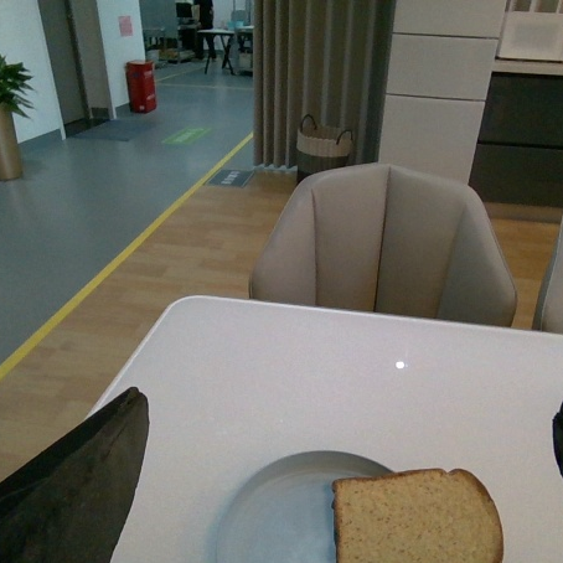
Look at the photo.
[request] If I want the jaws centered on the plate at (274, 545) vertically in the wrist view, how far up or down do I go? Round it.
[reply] down: 34 centimetres
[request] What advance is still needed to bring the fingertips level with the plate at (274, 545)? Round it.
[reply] approximately 20 centimetres
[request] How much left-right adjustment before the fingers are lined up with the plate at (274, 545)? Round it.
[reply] left: 3 centimetres
